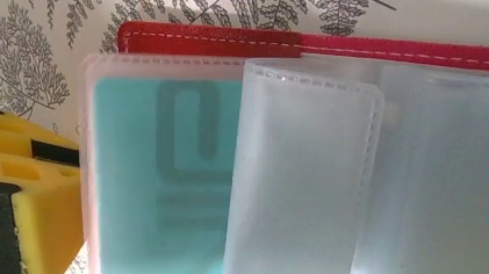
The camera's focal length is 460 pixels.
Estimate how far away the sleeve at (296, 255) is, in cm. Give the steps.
Physical size ≈ 2.7 cm
Endpoints: (226, 248), (350, 262)
Size in pixels = √((350 − 226)² + (262 − 248)²) = 125 px
Depth = focal length × physical size ÷ size in pixels = 460 × 2.7 ÷ 125 = 9.9 cm
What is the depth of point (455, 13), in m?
0.090
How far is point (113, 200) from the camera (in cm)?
10.6
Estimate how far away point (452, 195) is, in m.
0.090
